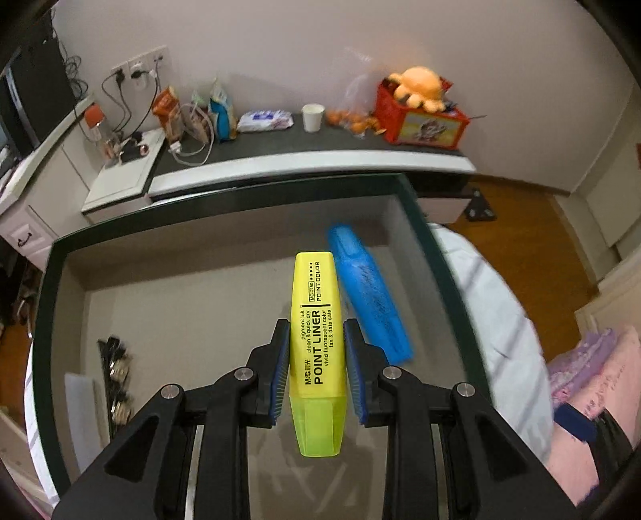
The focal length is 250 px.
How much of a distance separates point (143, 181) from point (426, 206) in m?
1.02

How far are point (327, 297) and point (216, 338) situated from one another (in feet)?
0.28

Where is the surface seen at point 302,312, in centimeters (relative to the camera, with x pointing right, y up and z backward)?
(-0.5, -2.2, -10.9)

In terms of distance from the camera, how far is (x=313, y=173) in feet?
2.30

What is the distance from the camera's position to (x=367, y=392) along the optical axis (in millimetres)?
68

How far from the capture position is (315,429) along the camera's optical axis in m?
0.08

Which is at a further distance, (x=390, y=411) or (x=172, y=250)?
(x=172, y=250)

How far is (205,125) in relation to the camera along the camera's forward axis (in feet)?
2.21

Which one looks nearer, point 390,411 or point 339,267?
point 390,411

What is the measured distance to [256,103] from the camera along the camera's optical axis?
764mm

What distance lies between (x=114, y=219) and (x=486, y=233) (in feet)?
4.83

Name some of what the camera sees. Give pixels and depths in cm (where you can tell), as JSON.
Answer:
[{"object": "pale block", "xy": [80, 416]}, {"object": "dark-rimmed box", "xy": [224, 192], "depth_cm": 13.7}, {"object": "yellow highlighter", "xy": [319, 352], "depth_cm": 10.0}, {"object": "blue highlighter", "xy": [369, 296], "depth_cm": 15.1}]

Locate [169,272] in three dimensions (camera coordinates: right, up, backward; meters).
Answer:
(-0.110, -0.007, -0.164)

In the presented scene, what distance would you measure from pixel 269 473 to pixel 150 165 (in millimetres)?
861

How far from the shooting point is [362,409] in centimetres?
6.4

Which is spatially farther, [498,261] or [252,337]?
[498,261]

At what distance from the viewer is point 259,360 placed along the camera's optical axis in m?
0.08

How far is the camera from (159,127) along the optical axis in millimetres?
732
